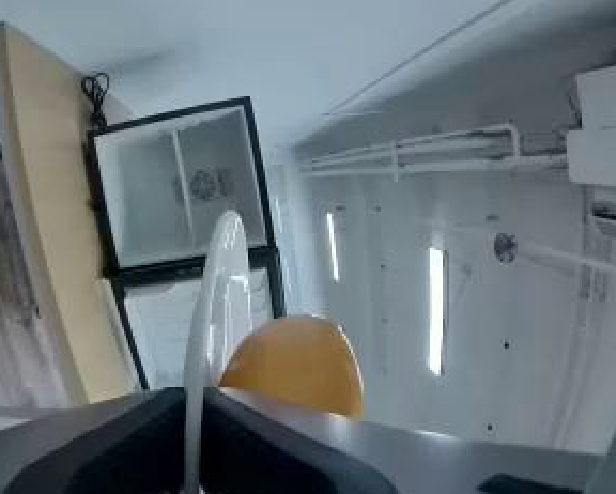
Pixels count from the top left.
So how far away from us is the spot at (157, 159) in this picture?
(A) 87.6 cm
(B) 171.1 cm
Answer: (A)
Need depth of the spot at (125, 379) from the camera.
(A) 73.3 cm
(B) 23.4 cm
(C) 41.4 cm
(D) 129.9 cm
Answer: (A)
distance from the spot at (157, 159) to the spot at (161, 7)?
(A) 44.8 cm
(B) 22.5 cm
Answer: (A)
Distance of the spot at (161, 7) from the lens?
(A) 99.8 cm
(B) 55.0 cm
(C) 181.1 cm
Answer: (B)
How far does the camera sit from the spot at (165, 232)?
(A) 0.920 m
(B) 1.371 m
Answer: (A)
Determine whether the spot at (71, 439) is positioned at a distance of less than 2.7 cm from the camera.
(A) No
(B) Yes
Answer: (A)
